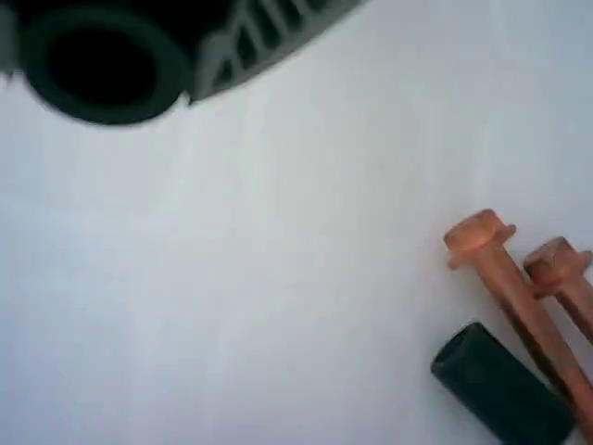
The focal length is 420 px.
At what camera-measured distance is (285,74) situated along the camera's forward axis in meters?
0.234

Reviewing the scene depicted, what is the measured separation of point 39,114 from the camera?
0.247m

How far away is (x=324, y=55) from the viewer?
0.755 feet

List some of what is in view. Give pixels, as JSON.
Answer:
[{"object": "bolts", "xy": [505, 279]}]

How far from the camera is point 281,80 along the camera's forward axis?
0.234 metres
